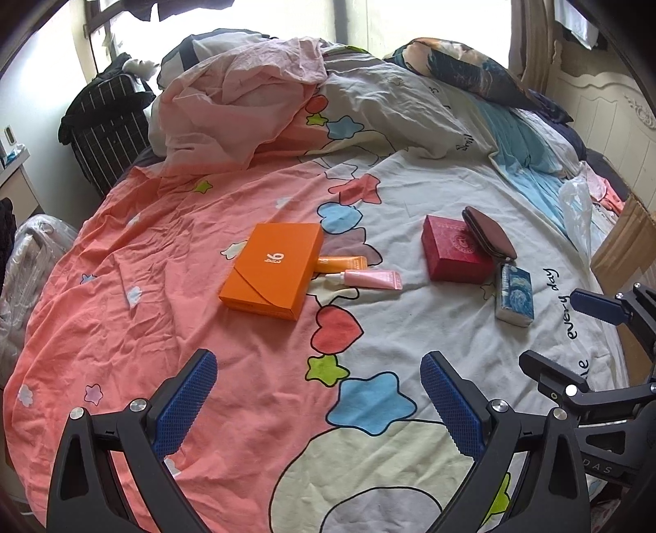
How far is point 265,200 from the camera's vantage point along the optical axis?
1.099 feet

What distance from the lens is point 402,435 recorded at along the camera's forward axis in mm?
163

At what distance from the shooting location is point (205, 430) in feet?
0.557

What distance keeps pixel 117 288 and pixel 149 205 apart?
18.9cm

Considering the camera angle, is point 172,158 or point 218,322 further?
point 172,158

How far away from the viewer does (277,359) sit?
0.204 meters

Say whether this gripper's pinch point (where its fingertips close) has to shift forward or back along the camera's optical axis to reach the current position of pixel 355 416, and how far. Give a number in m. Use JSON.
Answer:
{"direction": "forward", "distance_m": 0.047}

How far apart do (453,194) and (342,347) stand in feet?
0.974

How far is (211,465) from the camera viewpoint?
149 mm

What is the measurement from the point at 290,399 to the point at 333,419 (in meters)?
0.037

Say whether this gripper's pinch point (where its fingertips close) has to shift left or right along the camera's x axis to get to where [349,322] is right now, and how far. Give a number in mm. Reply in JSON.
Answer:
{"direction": "right", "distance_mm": 28}

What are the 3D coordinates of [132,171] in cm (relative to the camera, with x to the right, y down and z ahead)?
(-42.5, -25.1, 42.0)

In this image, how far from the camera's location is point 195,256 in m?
0.276

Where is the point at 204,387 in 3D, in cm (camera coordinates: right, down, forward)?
(-5.0, 4.6, 9.6)

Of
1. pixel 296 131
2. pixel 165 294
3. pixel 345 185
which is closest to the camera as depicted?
pixel 165 294

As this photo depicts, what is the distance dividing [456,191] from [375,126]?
0.601ft

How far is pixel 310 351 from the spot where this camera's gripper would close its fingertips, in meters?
0.082

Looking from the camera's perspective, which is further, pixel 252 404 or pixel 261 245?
pixel 261 245

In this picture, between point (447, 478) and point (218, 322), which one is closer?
point (447, 478)

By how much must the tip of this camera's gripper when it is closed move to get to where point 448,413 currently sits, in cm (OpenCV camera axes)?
(5.0, 1.6, -5.2)

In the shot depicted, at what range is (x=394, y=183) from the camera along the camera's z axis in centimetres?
34.9

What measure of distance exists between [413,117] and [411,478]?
0.512m

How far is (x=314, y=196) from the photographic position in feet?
1.101

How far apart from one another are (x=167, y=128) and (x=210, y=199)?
0.664 ft

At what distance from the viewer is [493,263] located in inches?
8.53

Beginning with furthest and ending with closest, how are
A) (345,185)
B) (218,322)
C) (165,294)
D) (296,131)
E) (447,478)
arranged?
(296,131)
(345,185)
(165,294)
(218,322)
(447,478)

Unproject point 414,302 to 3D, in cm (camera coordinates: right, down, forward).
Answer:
(9.3, 2.0, 23.1)
